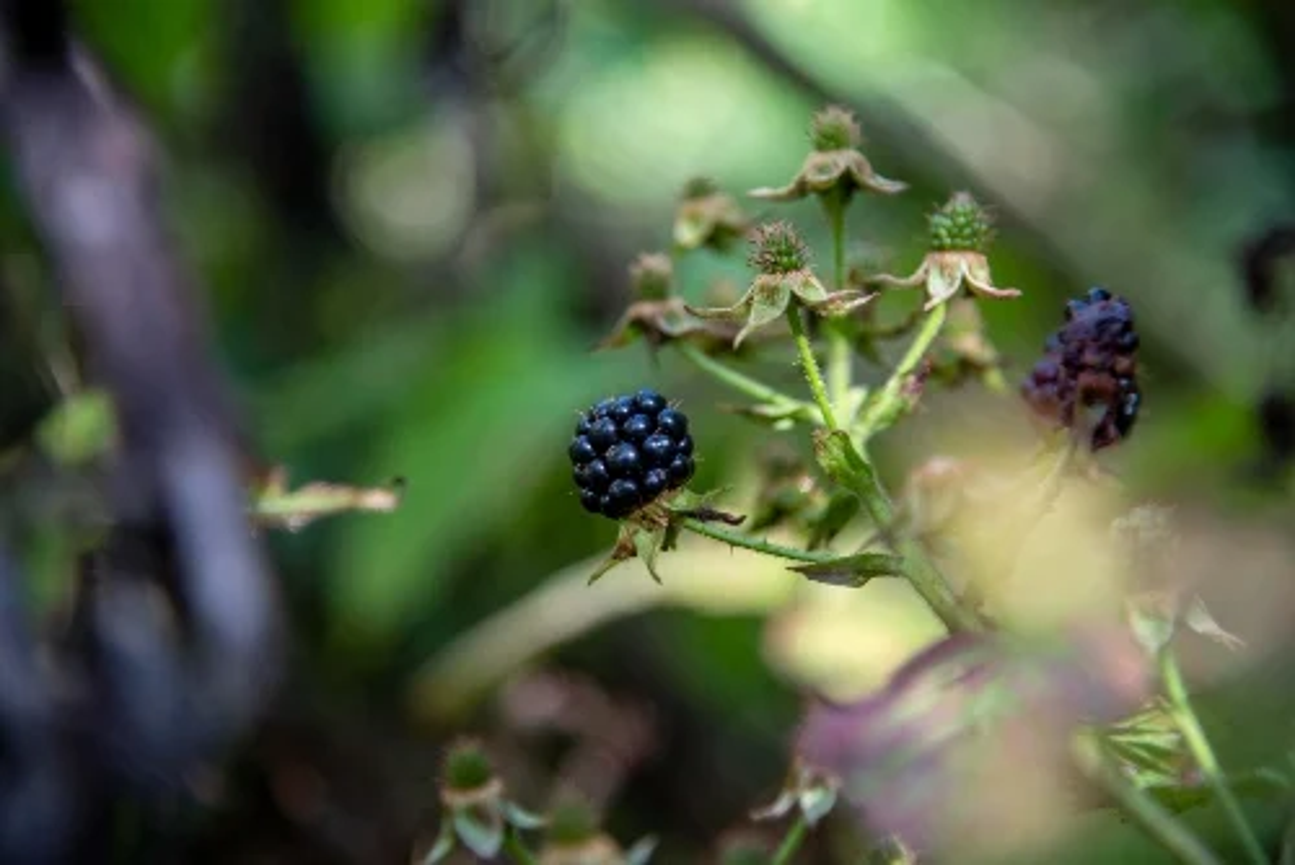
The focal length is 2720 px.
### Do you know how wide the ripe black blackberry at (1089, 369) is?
11 mm.

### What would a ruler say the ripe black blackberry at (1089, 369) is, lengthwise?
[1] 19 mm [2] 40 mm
1

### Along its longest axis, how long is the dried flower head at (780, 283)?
21 mm.

